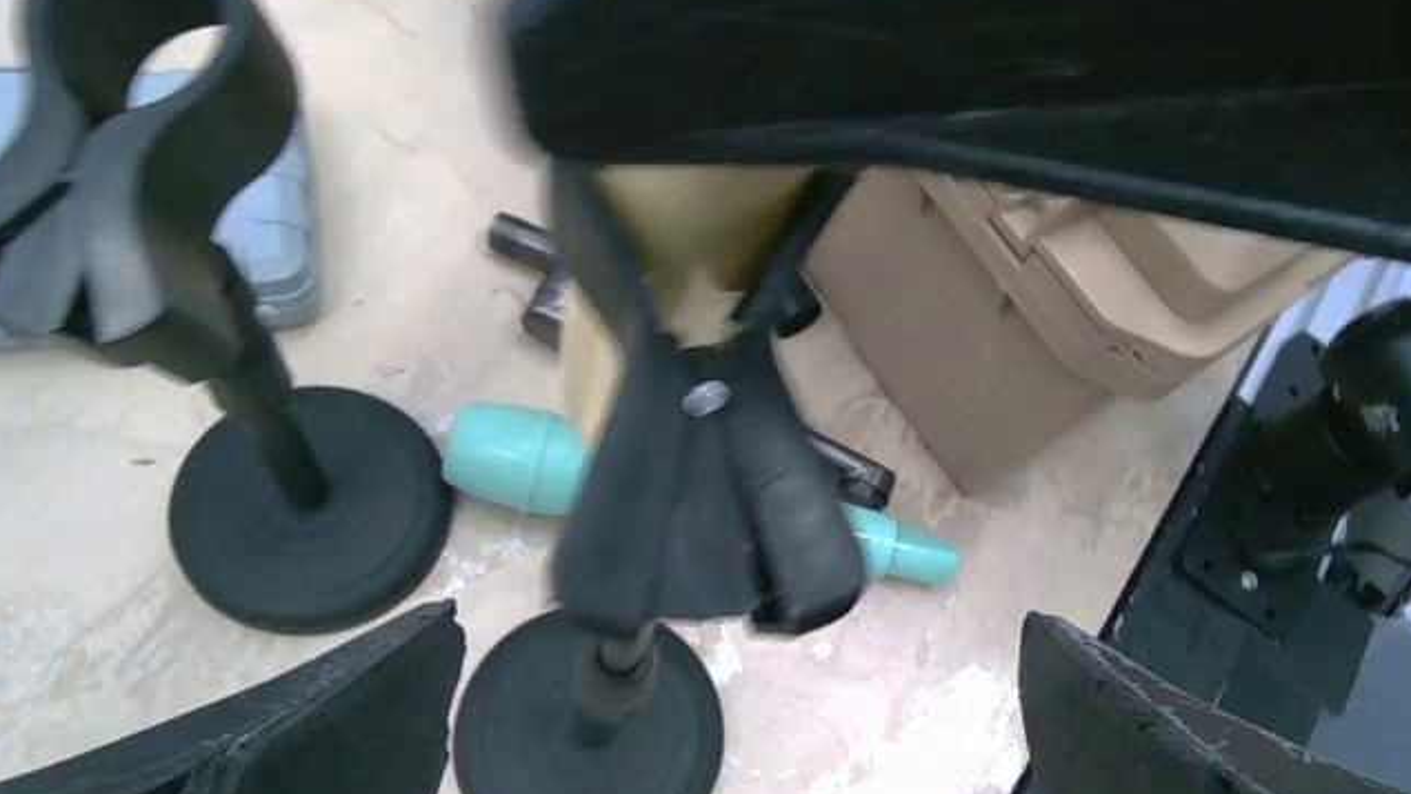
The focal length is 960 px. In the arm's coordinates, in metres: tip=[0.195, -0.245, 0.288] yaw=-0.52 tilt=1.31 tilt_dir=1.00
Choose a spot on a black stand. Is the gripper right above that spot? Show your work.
Black stand: pixel (67, 250)
Spot straight below the gripper: (741, 632)
Error right in the image ≈ -0.136 m
Error up in the image ≈ 0.084 m
Image right, in the arm's axes = (cos(yaw), sin(yaw)) = (cos(-0.52), sin(-0.52)) = (0.868, -0.497)
Image up, in the arm's axes = (-sin(yaw), cos(yaw)) = (0.497, 0.868)
Move = error right × image right + error up × image up = -0.136 × (0.868, -0.497) + 0.084 × (0.497, 0.868) = (-0.076, 0.141) m
Target = tip + move = (0.195, -0.245) + (-0.076, 0.141) = (0.119, -0.104) m
Length of the move = √((-0.076)² + 0.141²) = 0.160 m
Lined up (within 0.02 m)? 0.160 ≥ 0.02, so no
